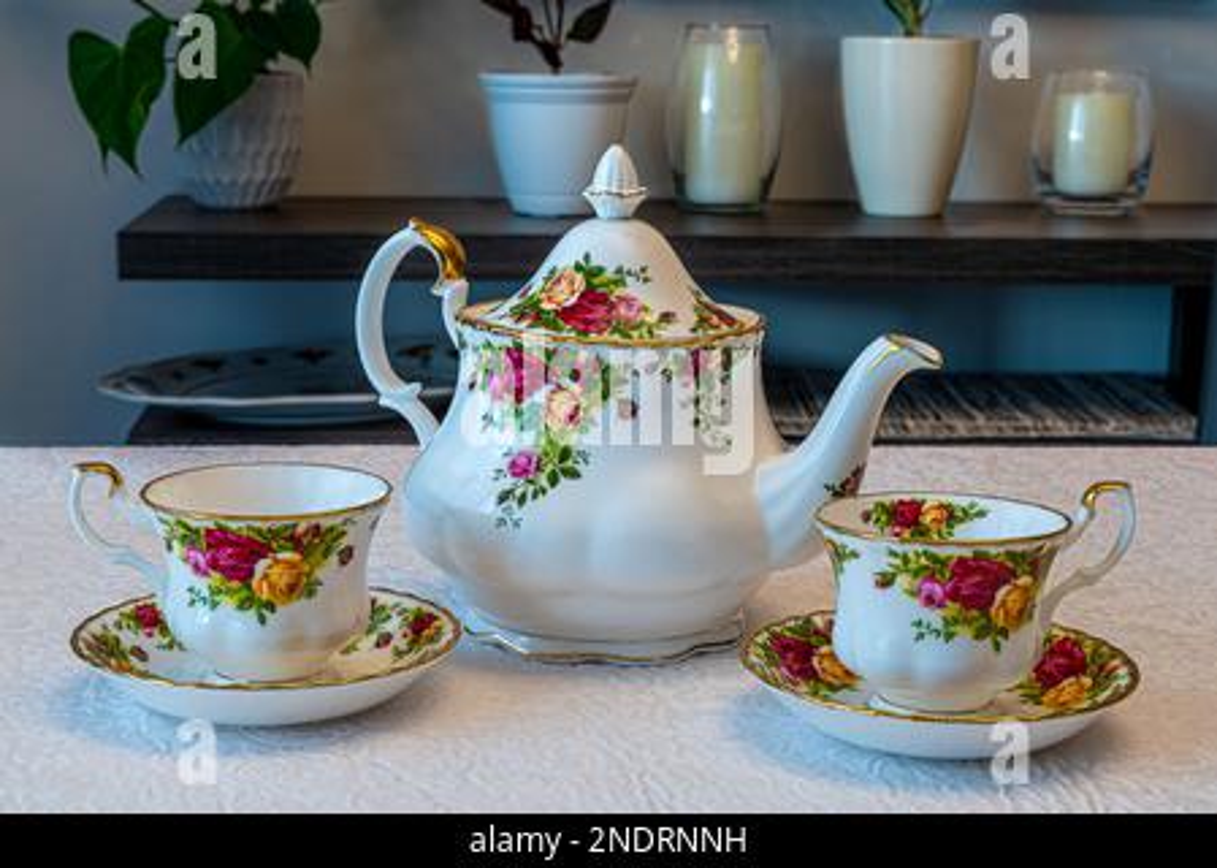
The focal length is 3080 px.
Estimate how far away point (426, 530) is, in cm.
119.5
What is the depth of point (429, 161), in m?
2.52
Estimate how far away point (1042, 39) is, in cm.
251.5
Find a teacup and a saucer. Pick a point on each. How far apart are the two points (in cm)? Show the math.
Teacup: at (253, 560), depth ~ 110.7 cm
Saucer: at (936, 731), depth ~ 105.4 cm
Offset in the image plane ~ 24.7 cm
Depth offset = 110.7 - 105.4 = 5.3 cm
Total distance = sqrt(offset in the image plane**2 + depth offset**2) = sqrt(24.7**2 + 5.3**2) = 25.3 cm
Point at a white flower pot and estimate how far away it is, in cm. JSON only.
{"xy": [906, 117], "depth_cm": 232.2}
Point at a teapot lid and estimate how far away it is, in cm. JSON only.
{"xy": [613, 280], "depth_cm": 119.4}
